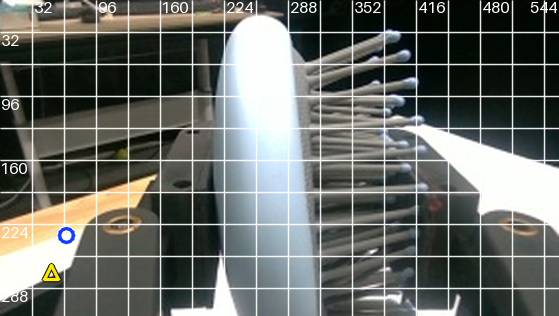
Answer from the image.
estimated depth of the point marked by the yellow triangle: 34.8 cm
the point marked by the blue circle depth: 39.6 cm
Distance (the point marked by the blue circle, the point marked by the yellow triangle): 5.4 cm
